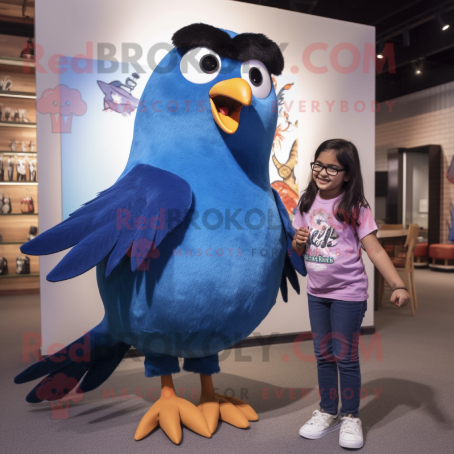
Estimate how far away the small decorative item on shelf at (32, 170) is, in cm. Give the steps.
Opposite edges: (32, 159), (33, 181)
Actual span ≈ 25.4 cm
Apparent span = √((33 − 32)² + (181 − 159)²) = 22 px
Focal length ≈ 430 px
Depth = focal length × actual span ÷ apparent span = 430 × 25.4 ÷ 22 = 496.5 cm
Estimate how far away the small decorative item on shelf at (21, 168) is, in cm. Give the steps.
Opposite edges: (20, 158), (21, 181)
Actual span ≈ 26.3 cm
Apparent span = √((21 − 20)² + (181 − 158)²) = 23 px
Depth = focal length × actual span ÷ apparent span = 430 × 26.3 ÷ 23 = 491.7 cm
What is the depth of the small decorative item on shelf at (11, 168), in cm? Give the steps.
Opposite edges: (10, 156), (10, 181)
Actual span ≈ 28.7 cm
Apparent span = 181 − 156 = 25 px
Depth = focal length × actual span ÷ apparent span = 430 × 28.7 ÷ 25 = 493.6 cm
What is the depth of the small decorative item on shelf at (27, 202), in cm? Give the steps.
Opposite edges: (27, 188), (27, 213)
Actual span ≈ 28.5 cm
Apparent span = 213 − 188 = 25 px
Depth = focal length × actual span ÷ apparent span = 430 × 28.5 ÷ 25 = 490.2 cm
